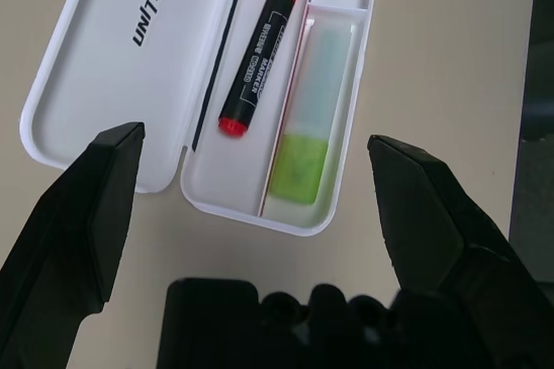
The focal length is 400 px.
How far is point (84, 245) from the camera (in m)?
0.079
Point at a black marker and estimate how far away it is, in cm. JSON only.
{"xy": [241, 105], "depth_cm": 22.9}
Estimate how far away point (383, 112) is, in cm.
23.0
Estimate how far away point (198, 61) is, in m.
0.244
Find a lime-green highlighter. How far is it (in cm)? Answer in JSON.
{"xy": [301, 154], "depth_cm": 21.6}
